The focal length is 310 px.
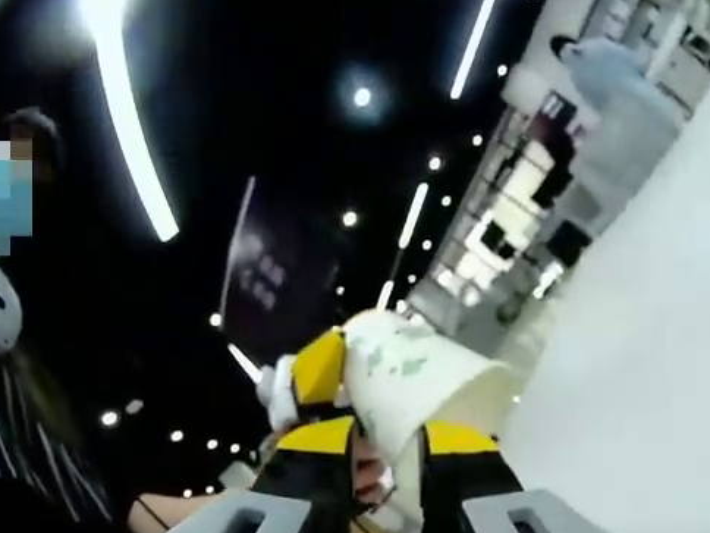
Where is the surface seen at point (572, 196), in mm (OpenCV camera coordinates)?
(1380, -479, 1612)

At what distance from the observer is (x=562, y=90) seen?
3.273 m

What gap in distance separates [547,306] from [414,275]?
9.077 ft

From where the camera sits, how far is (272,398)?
26.0 centimetres

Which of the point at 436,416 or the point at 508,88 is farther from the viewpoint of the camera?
the point at 508,88

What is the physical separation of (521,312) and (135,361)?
231.31 inches

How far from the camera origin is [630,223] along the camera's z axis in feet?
2.141

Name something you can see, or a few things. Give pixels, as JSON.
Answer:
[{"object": "white table", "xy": [691, 367]}, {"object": "pale coat", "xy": [618, 74]}]

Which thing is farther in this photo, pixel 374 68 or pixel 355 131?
pixel 355 131

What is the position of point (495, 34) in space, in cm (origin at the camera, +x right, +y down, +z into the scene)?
(187.7, -338.1, 320.8)

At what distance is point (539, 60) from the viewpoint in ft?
10.947

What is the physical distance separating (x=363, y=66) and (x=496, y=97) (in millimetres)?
2923

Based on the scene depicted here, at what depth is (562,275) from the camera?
417.2 centimetres

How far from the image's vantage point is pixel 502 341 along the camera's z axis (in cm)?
479.9

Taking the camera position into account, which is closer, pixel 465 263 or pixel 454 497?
pixel 454 497

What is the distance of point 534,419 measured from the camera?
0.504 meters

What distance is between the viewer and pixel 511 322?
15.938 feet

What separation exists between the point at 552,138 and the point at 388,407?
308.8cm
